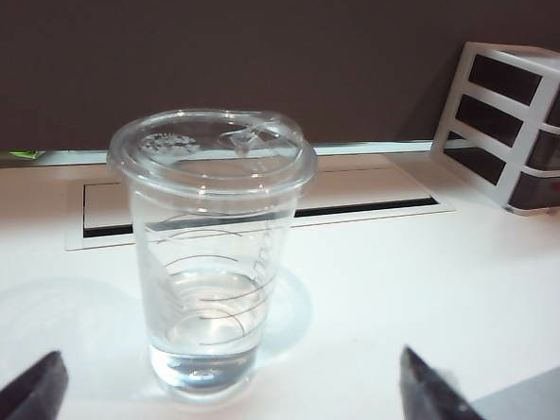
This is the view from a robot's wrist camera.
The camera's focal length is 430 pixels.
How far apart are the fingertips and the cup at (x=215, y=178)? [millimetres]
96 mm

